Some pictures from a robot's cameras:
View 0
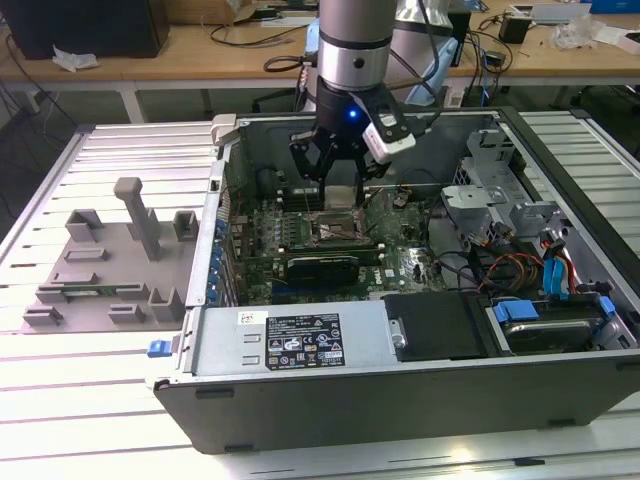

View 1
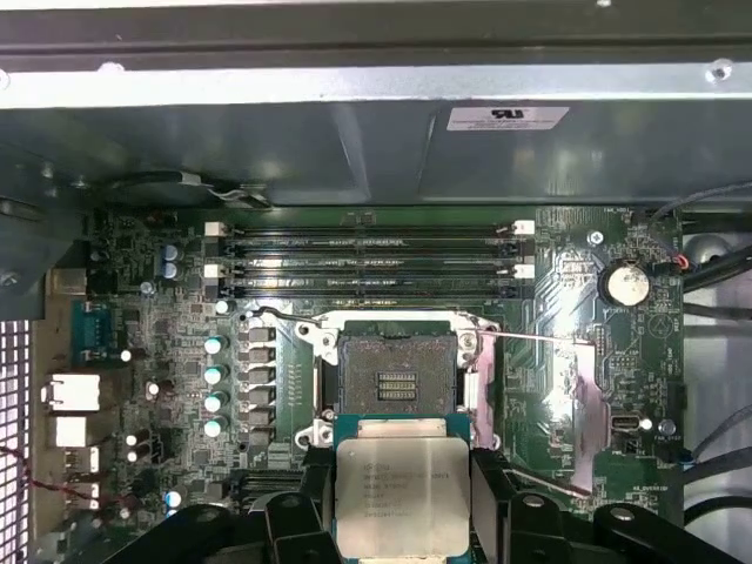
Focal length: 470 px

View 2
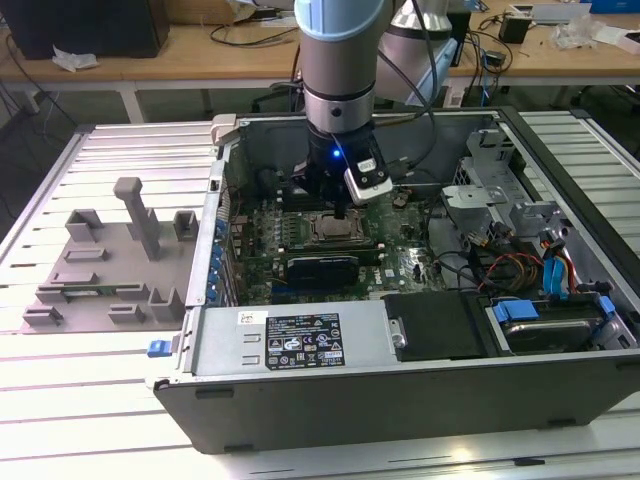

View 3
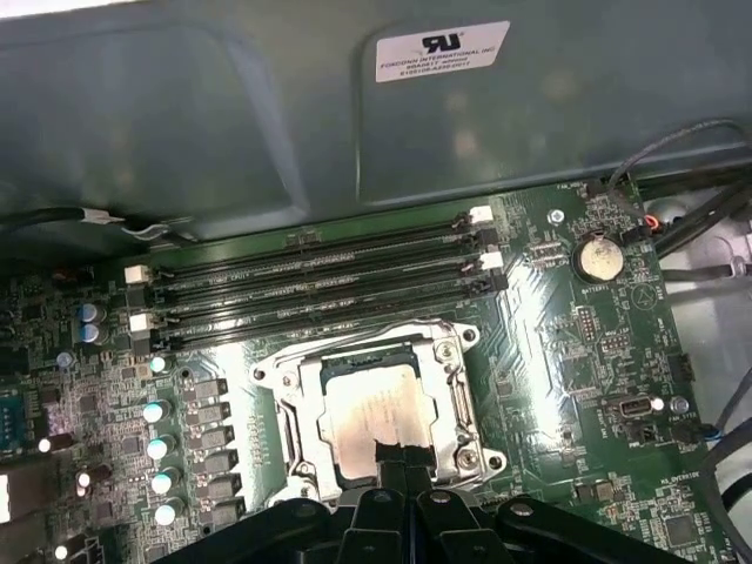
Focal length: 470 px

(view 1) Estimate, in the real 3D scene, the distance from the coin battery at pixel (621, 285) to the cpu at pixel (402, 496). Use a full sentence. The distance separating the coin battery at pixel (621, 285) and the cpu at pixel (402, 496) is roughly 15.3 cm.
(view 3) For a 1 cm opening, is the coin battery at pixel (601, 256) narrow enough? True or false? False.
